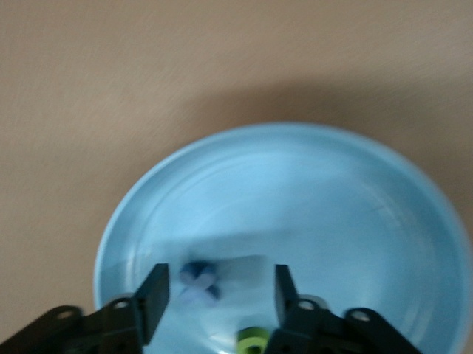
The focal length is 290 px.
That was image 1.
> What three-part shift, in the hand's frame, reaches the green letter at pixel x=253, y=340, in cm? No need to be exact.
2 centimeters to the right, then 4 centimeters down, then 1 centimeter forward
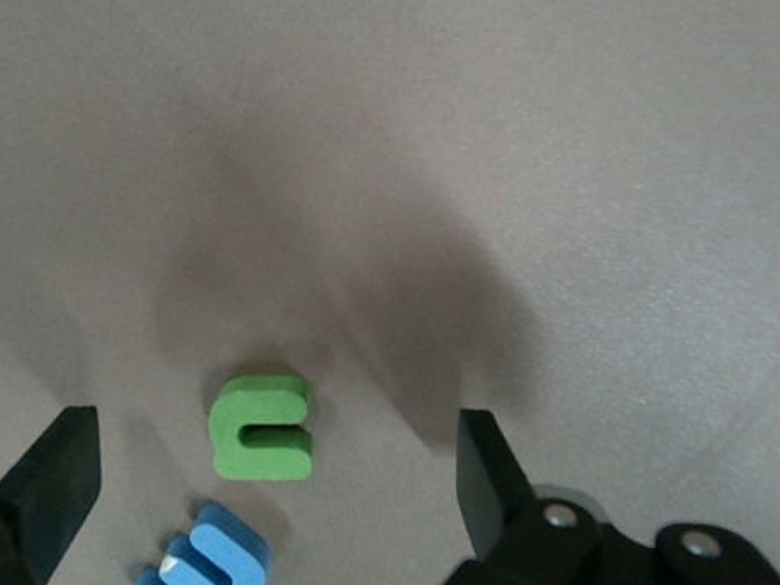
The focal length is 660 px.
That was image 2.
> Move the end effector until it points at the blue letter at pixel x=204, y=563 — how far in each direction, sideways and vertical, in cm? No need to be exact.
2 centimeters to the left, then 3 centimeters down
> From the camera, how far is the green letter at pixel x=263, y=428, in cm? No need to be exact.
approximately 16 centimeters
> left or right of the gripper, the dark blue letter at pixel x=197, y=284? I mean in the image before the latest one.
left
